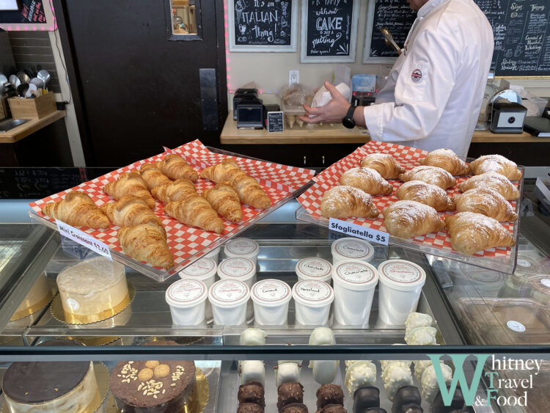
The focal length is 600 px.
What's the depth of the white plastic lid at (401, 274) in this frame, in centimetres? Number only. 115.6
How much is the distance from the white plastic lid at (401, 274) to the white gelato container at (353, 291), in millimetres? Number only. 105
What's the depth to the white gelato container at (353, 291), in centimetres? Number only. 112.3
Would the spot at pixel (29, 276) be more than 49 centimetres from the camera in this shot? Yes
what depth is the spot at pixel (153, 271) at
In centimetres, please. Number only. 113.9
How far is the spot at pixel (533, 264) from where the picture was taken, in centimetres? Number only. 121.5
